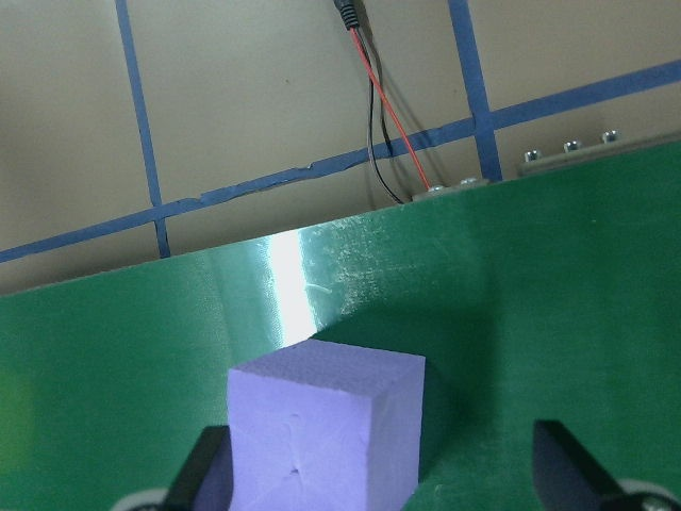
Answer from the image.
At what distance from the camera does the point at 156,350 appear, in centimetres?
27.5
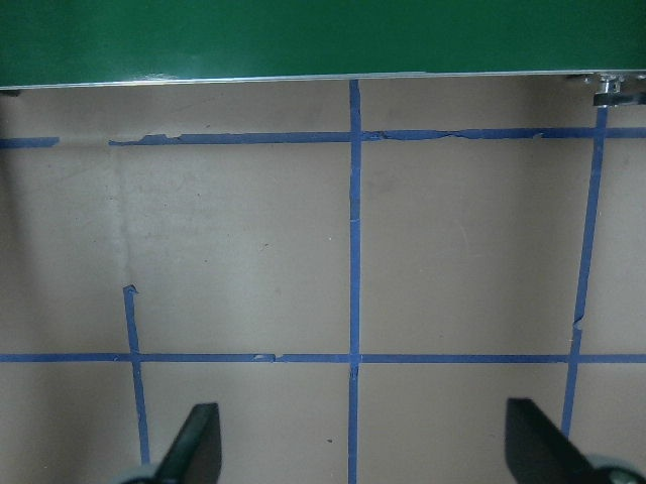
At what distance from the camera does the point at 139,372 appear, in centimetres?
53.1
